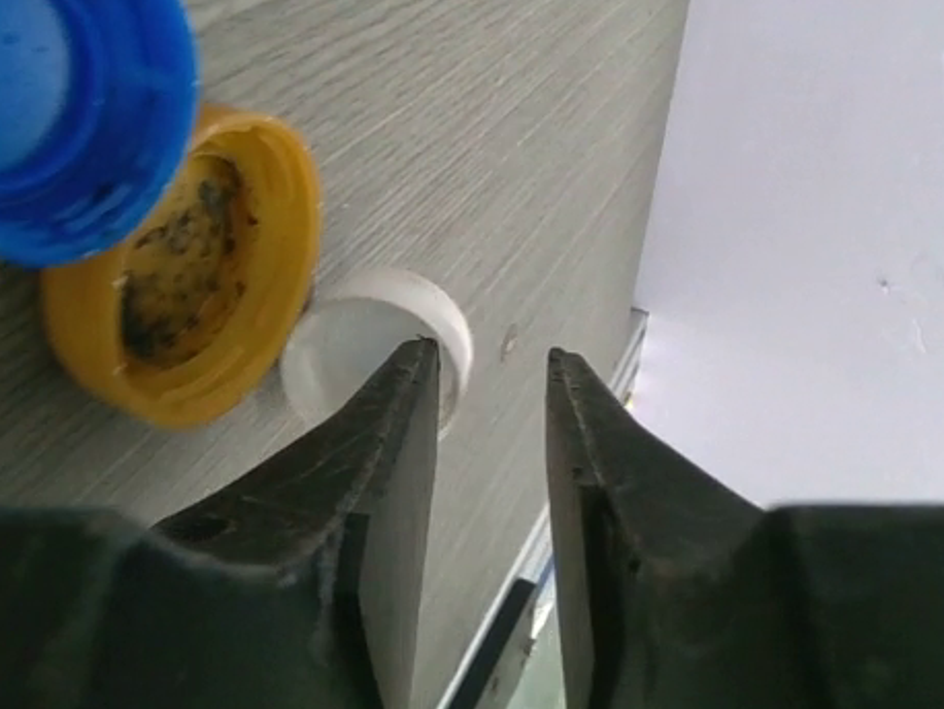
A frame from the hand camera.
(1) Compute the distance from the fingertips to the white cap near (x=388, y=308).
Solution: 2.0cm
